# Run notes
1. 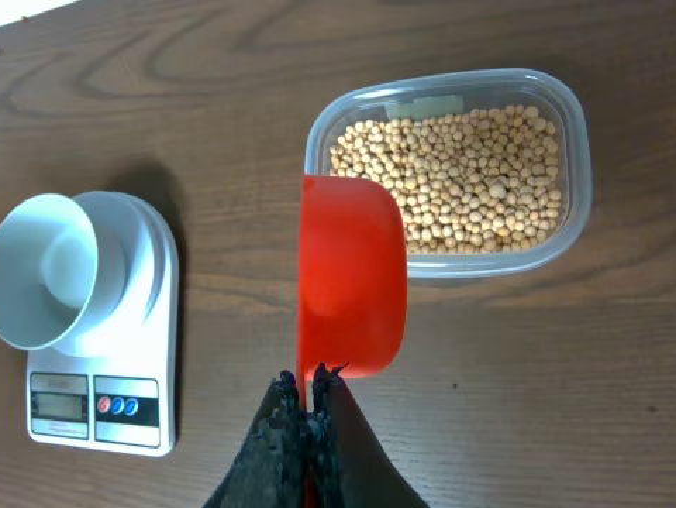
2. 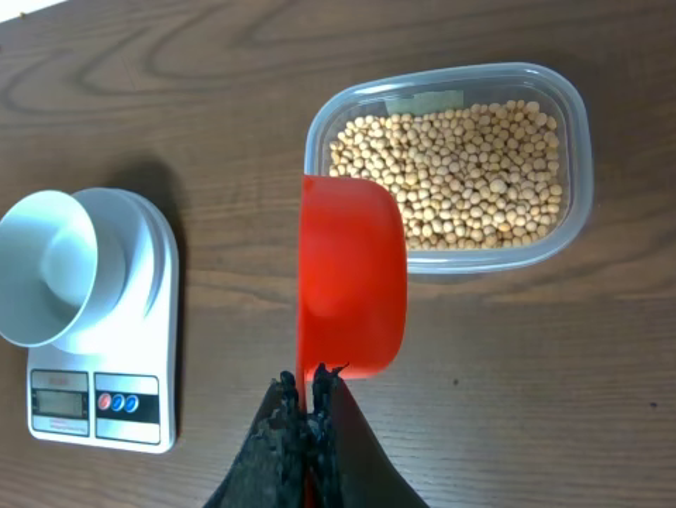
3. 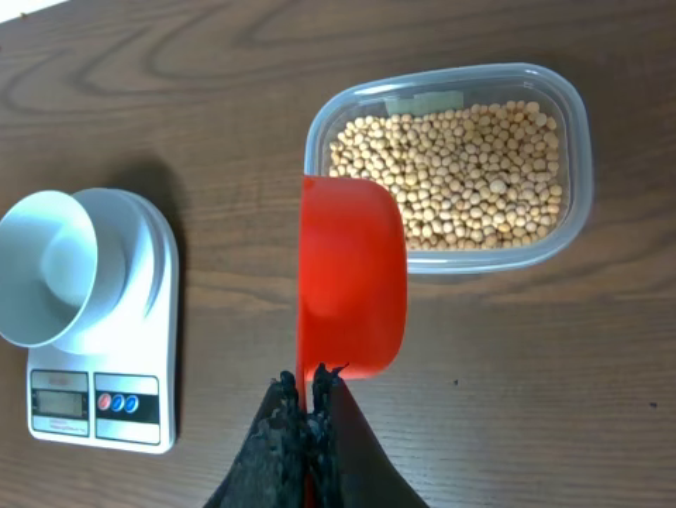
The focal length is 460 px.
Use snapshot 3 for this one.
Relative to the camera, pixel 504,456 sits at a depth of 303 mm.
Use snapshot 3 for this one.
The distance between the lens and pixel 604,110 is 322 mm.
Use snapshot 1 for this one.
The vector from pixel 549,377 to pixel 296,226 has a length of 206 mm.
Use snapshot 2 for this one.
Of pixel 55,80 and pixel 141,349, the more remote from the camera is pixel 55,80.
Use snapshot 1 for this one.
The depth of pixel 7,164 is 469 mm.
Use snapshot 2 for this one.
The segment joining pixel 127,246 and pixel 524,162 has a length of 296 mm.
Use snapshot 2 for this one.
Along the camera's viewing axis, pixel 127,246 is 358 mm out.
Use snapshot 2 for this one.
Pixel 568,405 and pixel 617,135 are 178 mm apart.
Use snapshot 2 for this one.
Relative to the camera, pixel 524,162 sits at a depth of 277 mm.
